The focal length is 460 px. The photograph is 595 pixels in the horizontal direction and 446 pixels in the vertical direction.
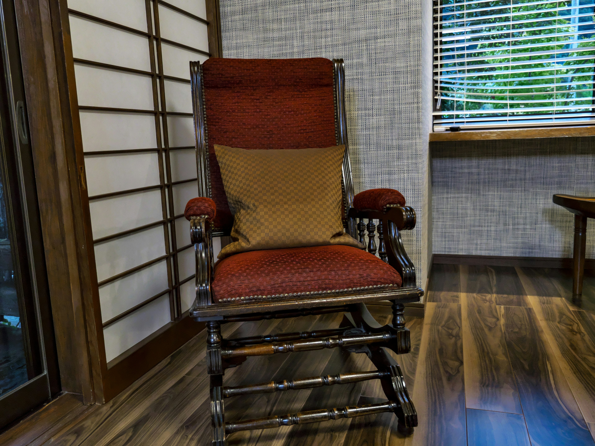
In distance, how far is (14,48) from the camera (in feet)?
4.02

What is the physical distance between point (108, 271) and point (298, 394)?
27.6 inches

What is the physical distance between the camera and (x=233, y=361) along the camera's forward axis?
124cm

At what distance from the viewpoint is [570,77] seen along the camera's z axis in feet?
8.30

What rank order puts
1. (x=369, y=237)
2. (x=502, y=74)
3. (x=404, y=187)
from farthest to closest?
1. (x=502, y=74)
2. (x=404, y=187)
3. (x=369, y=237)

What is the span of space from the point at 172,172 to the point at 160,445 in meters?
1.00

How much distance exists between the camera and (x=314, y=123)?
165 centimetres

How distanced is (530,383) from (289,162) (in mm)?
995

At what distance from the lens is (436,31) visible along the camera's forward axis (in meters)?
2.60

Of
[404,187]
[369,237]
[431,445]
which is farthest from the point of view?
[404,187]

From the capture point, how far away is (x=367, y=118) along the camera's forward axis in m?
2.00

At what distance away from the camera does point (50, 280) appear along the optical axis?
1346 millimetres

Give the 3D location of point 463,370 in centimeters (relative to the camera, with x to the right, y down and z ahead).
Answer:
(54, 48, 150)

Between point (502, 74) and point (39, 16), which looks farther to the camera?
point (502, 74)

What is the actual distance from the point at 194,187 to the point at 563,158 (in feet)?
6.64

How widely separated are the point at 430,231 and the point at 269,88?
143 cm

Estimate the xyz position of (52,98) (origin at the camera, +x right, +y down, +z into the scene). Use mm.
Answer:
(-657, -334, 1233)

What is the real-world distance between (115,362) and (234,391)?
0.49 m

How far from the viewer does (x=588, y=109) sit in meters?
2.50

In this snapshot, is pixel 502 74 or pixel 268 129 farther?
pixel 502 74

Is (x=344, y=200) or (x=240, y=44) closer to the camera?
(x=344, y=200)

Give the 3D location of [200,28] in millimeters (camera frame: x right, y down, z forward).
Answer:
(-422, -849, 2002)

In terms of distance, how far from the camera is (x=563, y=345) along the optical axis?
1.65 m
